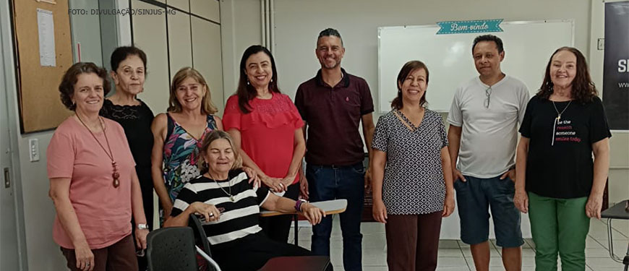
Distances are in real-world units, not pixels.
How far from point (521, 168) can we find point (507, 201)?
0.24 m

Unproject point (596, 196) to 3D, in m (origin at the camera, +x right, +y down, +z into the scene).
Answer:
(1.48, 0.32, 2.59)

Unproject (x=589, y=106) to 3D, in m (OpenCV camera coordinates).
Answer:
(1.46, -0.15, 2.63)

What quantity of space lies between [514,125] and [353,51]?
129 inches

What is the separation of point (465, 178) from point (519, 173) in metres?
0.33

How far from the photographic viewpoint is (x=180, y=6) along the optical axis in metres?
4.81

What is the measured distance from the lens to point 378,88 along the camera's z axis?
19.6 feet

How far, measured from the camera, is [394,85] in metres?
5.92

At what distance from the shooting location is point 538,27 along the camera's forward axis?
5.64 metres

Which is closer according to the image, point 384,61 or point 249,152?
point 249,152

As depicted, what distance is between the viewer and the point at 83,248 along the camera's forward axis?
213 centimetres

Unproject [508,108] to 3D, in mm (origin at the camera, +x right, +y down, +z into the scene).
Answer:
(1149, -163, 2938)

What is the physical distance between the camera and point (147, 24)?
161 inches

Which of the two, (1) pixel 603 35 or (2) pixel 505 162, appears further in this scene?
(1) pixel 603 35

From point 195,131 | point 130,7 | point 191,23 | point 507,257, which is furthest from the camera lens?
point 191,23

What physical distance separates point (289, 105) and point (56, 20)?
4.67 ft

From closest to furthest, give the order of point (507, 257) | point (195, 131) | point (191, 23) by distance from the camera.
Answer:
point (195, 131) → point (507, 257) → point (191, 23)

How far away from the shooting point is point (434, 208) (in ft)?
9.02

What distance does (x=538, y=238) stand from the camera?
9.09ft

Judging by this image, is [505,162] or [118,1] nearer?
[505,162]

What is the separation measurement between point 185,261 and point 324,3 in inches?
179

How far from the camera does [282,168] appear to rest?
284 centimetres

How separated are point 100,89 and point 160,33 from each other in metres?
2.22
